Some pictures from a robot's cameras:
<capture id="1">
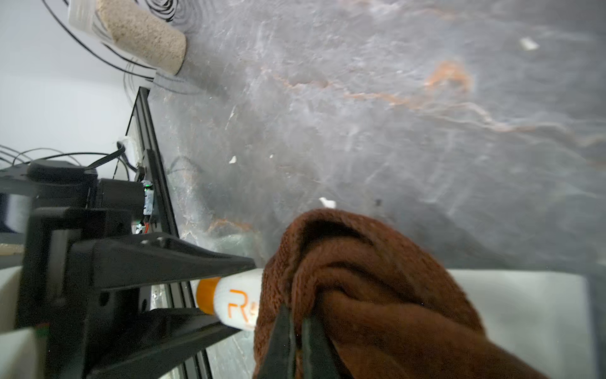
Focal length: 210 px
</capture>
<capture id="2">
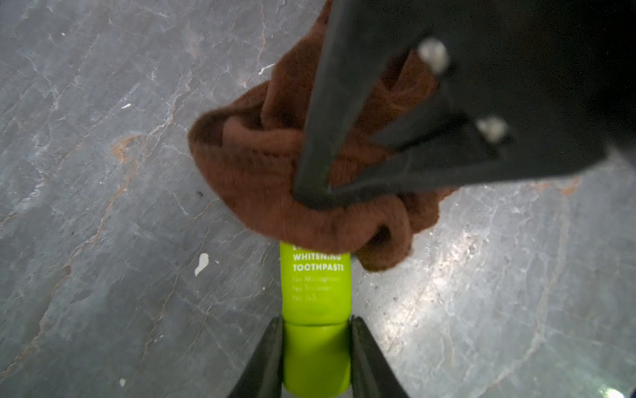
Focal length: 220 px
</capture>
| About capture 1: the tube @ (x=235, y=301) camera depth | 113 mm |
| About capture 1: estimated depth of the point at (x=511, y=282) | 78 mm |
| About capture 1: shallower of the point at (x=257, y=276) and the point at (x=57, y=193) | The point at (x=257, y=276) |
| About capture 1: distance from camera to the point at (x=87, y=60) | 428 mm |
